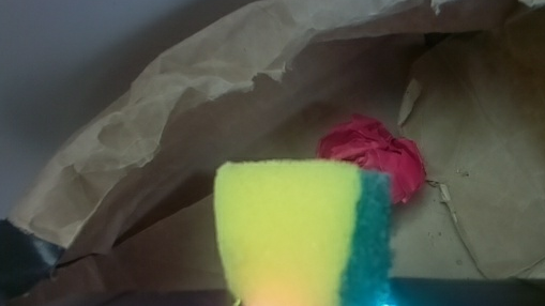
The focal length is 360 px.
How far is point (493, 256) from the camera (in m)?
0.231
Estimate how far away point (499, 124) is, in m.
0.239
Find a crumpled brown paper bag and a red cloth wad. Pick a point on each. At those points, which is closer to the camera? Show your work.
Crumpled brown paper bag: at (519, 141), depth ≈ 23.7 cm
Red cloth wad: at (376, 158), depth ≈ 19.0 cm
Depths: 19.0 < 23.7
Answer: red cloth wad
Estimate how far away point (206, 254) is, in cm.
22.9
